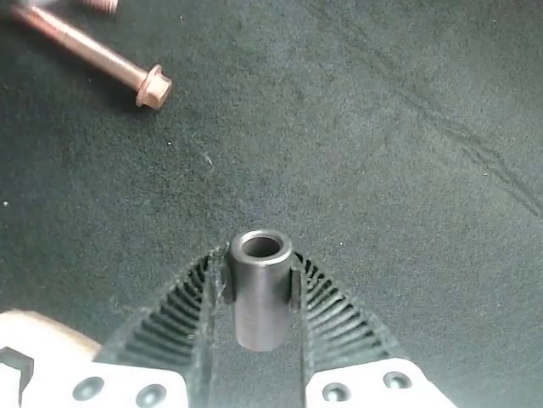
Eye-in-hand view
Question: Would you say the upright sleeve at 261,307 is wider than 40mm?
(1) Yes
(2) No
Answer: (2)

